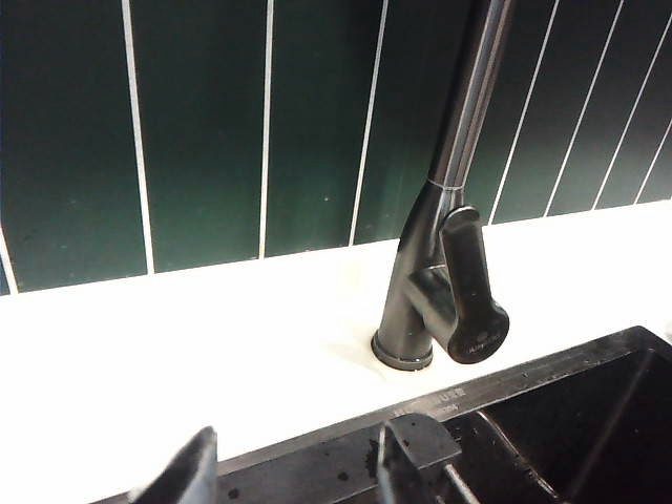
Lining my fingers up with the faucet near (439,299) takes a sideways move of 3 inches right.
